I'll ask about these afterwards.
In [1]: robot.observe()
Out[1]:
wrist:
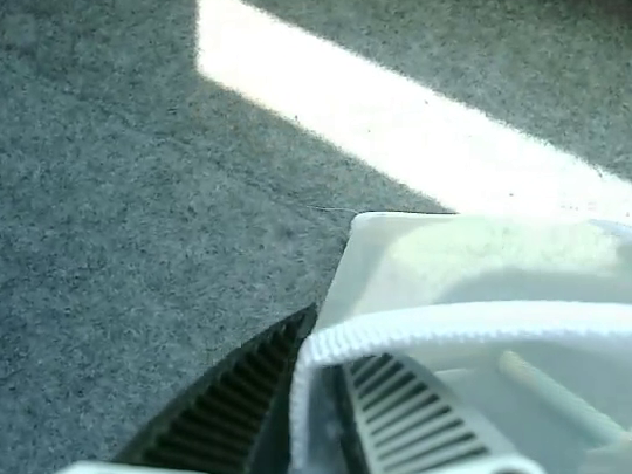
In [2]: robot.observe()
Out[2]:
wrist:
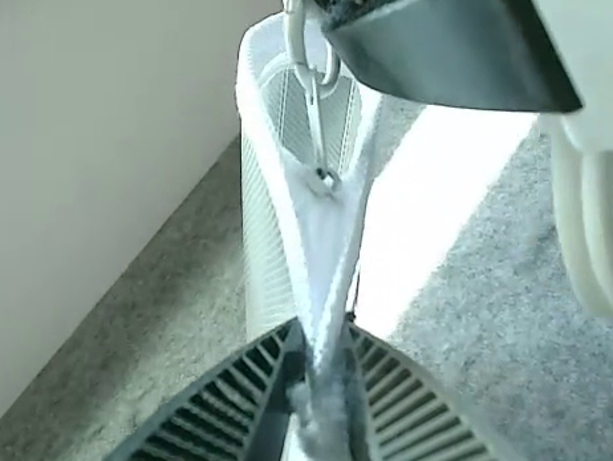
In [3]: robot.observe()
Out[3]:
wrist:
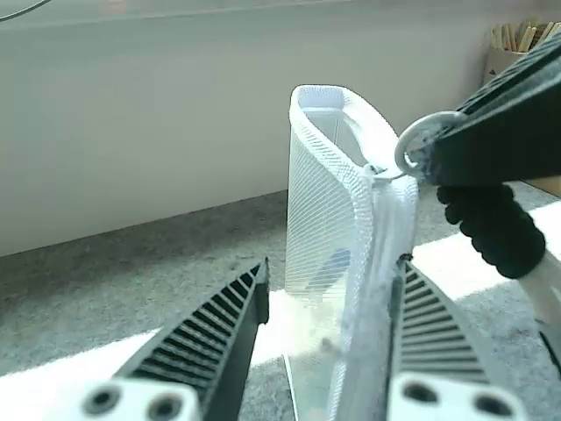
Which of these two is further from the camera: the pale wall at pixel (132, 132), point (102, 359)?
pale wall at pixel (132, 132)
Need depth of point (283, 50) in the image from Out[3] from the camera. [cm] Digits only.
47.3
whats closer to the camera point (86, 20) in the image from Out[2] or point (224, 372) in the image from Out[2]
point (224, 372) in the image from Out[2]
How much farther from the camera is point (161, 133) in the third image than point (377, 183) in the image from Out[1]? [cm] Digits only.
16.8
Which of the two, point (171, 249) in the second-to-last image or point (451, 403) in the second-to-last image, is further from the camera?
point (171, 249) in the second-to-last image
